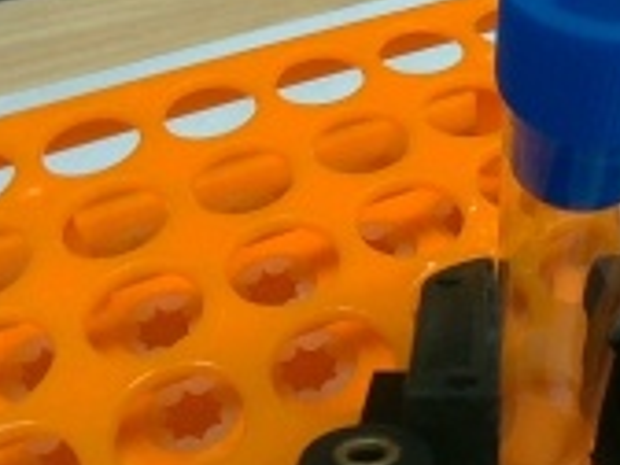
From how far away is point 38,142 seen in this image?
0.165m

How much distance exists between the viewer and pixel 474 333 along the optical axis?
0.077m

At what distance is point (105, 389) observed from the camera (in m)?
0.121

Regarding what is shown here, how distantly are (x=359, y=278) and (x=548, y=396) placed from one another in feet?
0.178

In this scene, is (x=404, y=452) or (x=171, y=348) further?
(x=171, y=348)

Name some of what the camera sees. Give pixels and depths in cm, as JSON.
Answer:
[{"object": "blue-capped tube", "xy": [592, 208], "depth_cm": 5.8}]

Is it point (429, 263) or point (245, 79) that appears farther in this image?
point (245, 79)

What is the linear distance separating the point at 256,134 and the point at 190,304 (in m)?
0.039

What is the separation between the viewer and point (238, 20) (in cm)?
31.9

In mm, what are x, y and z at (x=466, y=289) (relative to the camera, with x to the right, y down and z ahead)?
(17, 6, 85)

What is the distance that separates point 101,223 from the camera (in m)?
0.149

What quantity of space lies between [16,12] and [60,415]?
0.256 metres

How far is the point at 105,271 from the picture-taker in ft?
0.453

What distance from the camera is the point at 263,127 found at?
0.524 ft

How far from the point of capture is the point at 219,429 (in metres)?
0.118

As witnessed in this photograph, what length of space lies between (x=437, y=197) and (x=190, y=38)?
0.195 m

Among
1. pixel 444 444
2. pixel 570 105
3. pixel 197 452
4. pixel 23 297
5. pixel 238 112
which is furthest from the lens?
pixel 238 112

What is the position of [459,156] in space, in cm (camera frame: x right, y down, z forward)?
(2.8, -1.4, 14.6)
